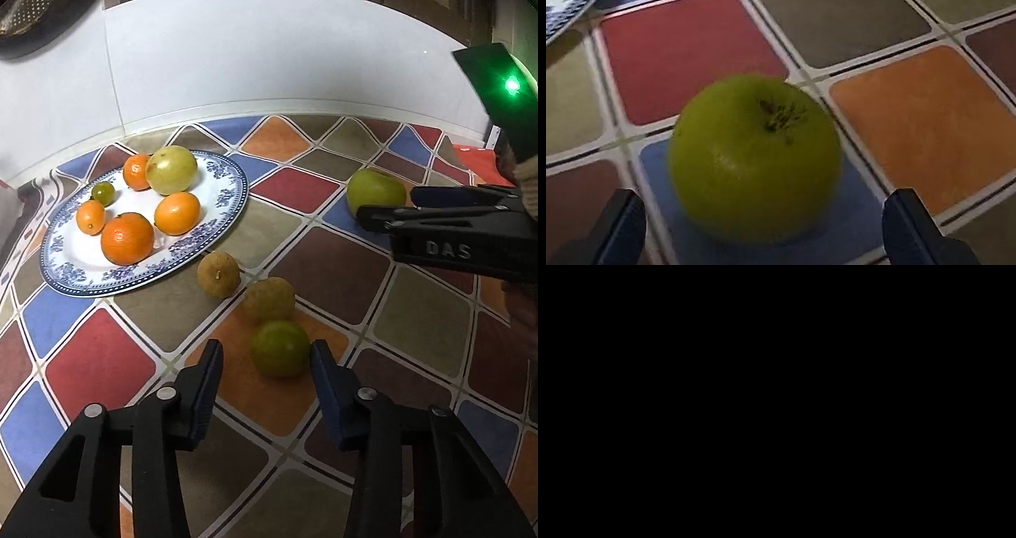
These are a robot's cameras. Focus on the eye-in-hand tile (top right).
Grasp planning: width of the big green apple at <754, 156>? Close to 4.7 cm.
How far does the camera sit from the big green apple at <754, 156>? 11.1 cm or so.
